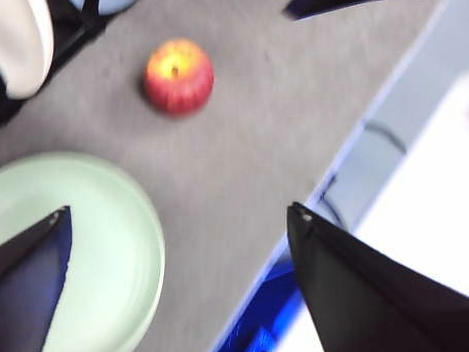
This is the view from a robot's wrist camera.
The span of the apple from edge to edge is 69 mm.
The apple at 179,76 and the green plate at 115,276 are 194 mm apart.
